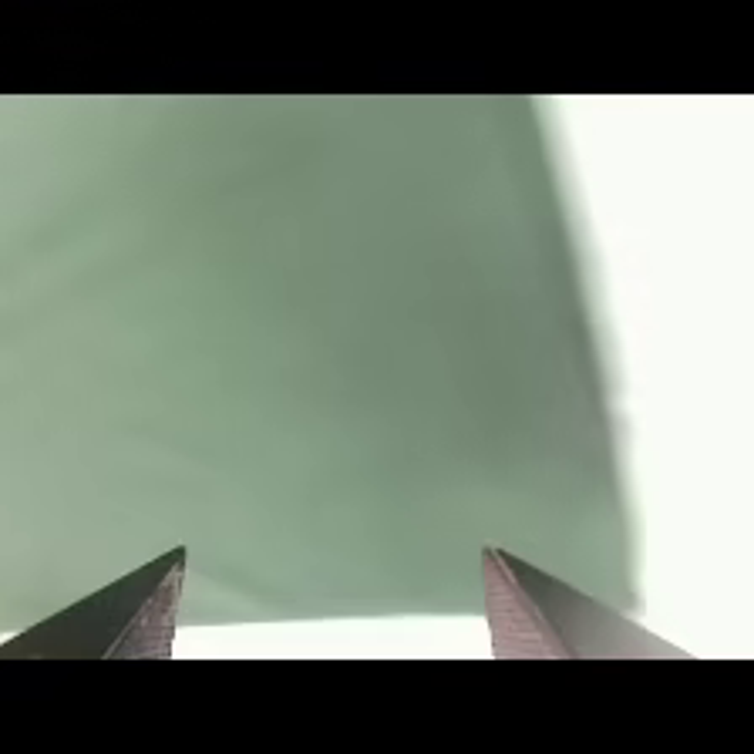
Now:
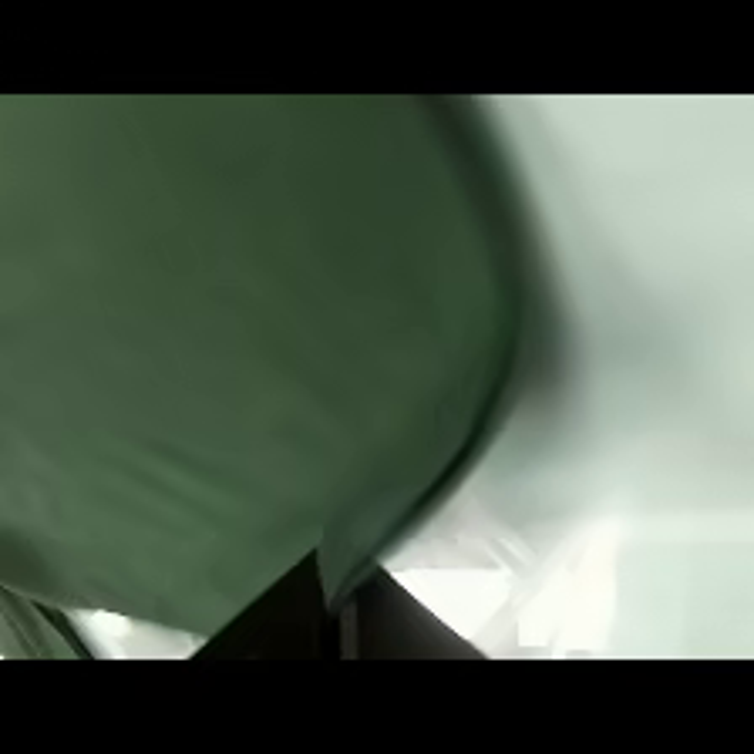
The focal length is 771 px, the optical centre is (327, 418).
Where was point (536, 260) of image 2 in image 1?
[550, 173]
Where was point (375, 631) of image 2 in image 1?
on the gripper
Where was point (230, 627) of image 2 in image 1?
on the gripper
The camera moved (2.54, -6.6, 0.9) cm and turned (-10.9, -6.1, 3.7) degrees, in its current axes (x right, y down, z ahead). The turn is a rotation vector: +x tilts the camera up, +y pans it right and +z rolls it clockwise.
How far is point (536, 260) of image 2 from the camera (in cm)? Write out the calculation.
Same point in image 1: (550, 173)
Lens distortion: small
With the camera's turn undone = (550, 173) rotated by (10.9, 6.1, -3.7) degrees = (643, -34)
Disparity in y = -34 - 260 = -294 px
Pixels from centre = -34 - 418 = -452 px
Depth = (focal length * move down - pixels from centre * move ahead) / disparity = (771 * (-6.6) - (-452) * 0.9) / (-294) = (-5088.6 - (-406.8)) / (-294) = -4681.8 / (-294) = 15.9 cm
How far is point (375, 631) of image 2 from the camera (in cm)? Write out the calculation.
Same point in image 1: it moves with the camera, so can't triangulate
Depth: about 14.5 cm
